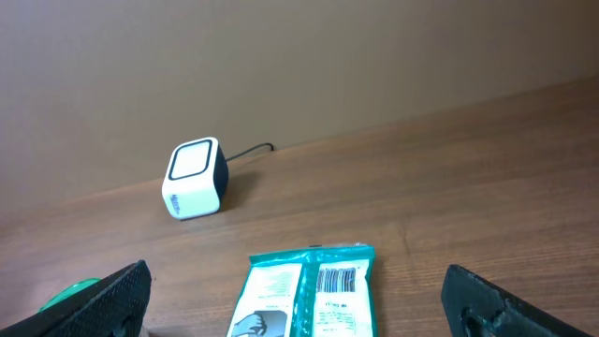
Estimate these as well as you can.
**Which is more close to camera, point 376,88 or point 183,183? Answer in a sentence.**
Point 183,183 is nearer.

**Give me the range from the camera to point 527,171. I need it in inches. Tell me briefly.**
14.4 inches or so.

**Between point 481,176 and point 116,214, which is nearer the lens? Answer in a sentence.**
Point 481,176 is closer.

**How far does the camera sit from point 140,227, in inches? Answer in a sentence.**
Its depth is about 20.0 inches.

